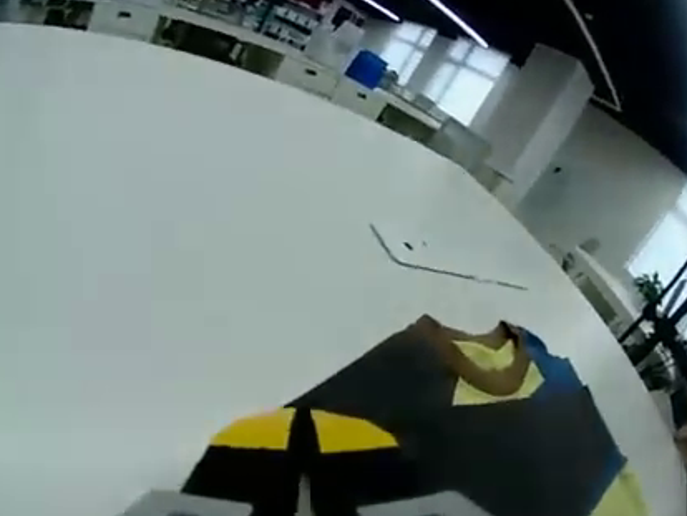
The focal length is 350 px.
Guess how far pixel (511, 57) is from the lens.
(A) 2233 millimetres (B) 1088 millimetres (C) 9408 millimetres (D) 4584 millimetres
(D)
What's the depth of pixel (490, 365) in this frame?
(A) 236 millimetres (B) 461 millimetres
(A)
Can you tell how far pixel (34, 58) is from the camera?
(A) 106 millimetres (B) 168 millimetres (C) 424 millimetres (D) 267 millimetres
(D)
I'm trying to tell which is farther from the camera, pixel (570, 77) or pixel (475, 156).
(A) pixel (570, 77) (B) pixel (475, 156)
(A)
Estimate depth: pixel (10, 256).
(A) 107 millimetres (B) 197 millimetres
(A)
Is pixel (367, 372) in excess of 98 millimetres from the lens?
(A) Yes (B) No
(A)
